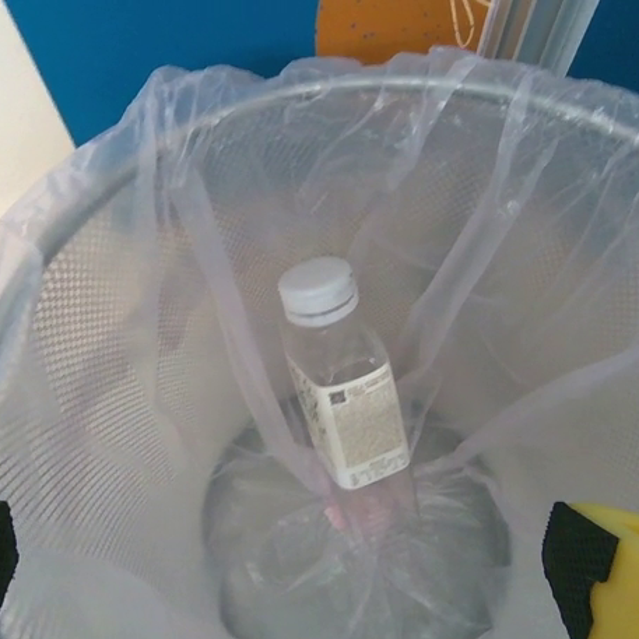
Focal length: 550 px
the white-capped bottle at (343,406) ahead of fingertips along the tool axis: 172 mm
forward fingertip travel left to the bin at (66,364): 102 mm
the white-capped bottle at (343,406) offset from gripper (L/R): right: 34 mm
